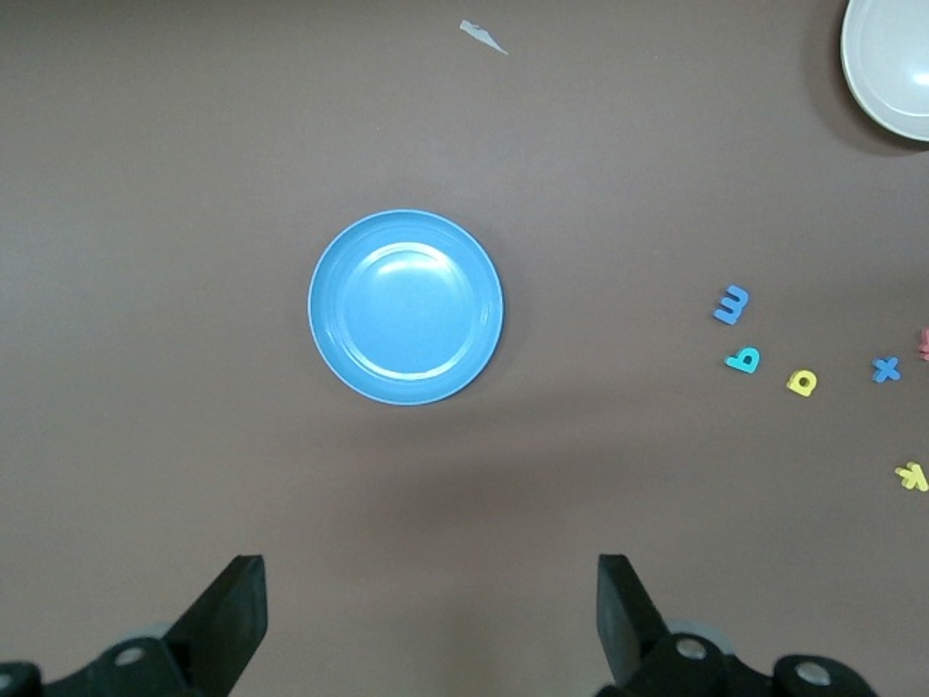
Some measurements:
1. Does aligning the hand with the blue plate located at column 404, row 308 involve moving right? True or false?
false
2. Compute the up-down displacement of the blue plate located at column 404, row 308 from the gripper's pointing axis in the gripper frame. Measure in cm.
You need 7.3 centimeters up.
